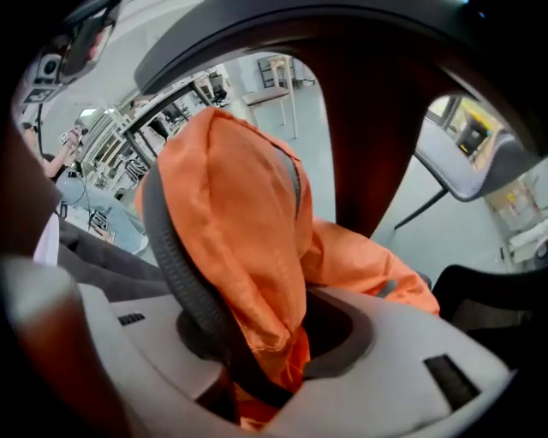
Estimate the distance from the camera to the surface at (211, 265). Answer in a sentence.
Seen from the camera, the surface at (211, 265) lies at a depth of 134 mm.

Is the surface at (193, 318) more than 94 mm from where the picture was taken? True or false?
True

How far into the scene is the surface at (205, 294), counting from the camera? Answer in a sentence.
From the viewpoint of this photo, the surface at (205, 294) is 133 mm away.

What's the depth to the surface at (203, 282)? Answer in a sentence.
In this image, the depth of the surface at (203, 282) is roughly 135 mm.

